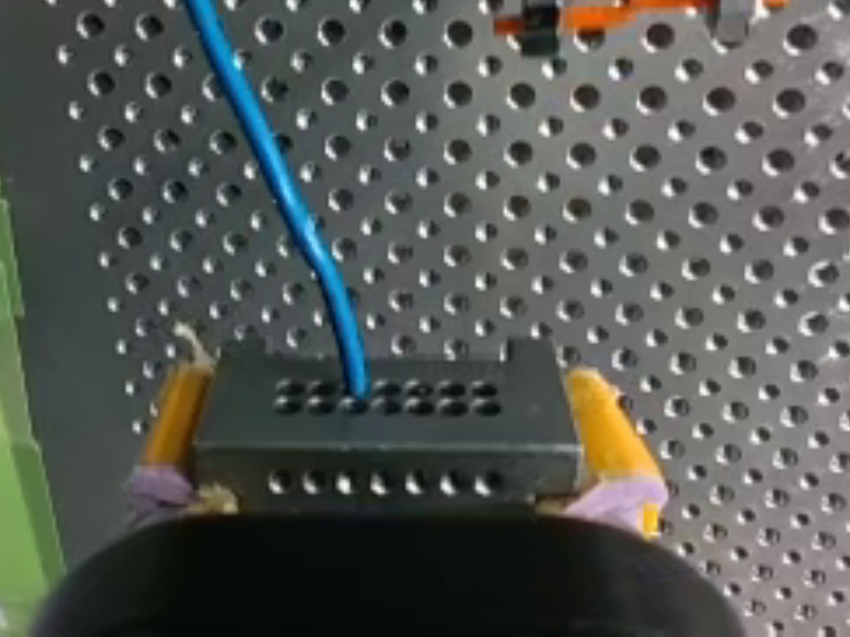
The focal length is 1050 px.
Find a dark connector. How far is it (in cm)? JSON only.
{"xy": [383, 456], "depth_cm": 11.0}
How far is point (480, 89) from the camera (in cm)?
33.4
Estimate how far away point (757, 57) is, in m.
0.316
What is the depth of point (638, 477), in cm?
11.4
